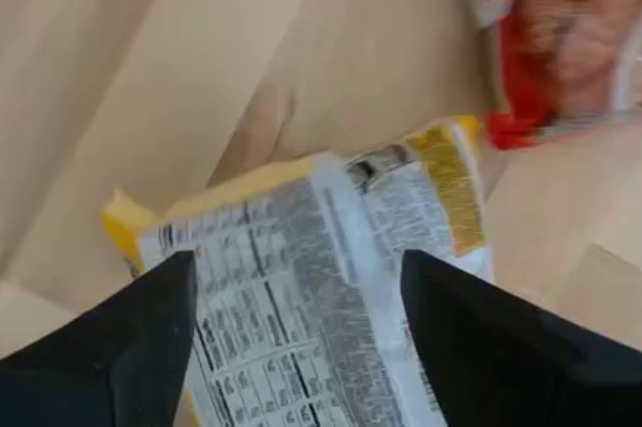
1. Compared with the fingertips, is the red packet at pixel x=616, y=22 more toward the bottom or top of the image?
top
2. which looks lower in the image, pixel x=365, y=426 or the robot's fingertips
pixel x=365, y=426
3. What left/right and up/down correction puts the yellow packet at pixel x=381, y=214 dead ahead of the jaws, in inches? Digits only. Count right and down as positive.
(0.8, -0.2)
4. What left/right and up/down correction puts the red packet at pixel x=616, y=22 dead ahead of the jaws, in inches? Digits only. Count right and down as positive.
(3.4, -2.0)
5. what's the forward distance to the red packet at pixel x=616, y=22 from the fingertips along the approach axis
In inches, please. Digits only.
1.6
